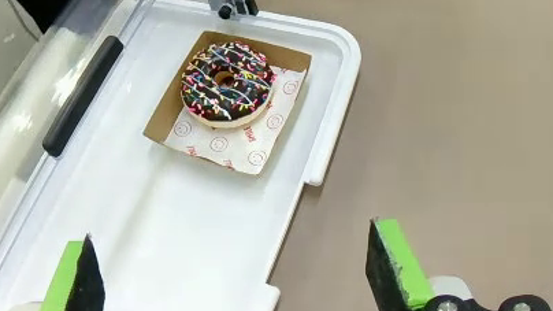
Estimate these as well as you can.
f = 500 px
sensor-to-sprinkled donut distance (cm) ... 49.6
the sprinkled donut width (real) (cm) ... 9.1
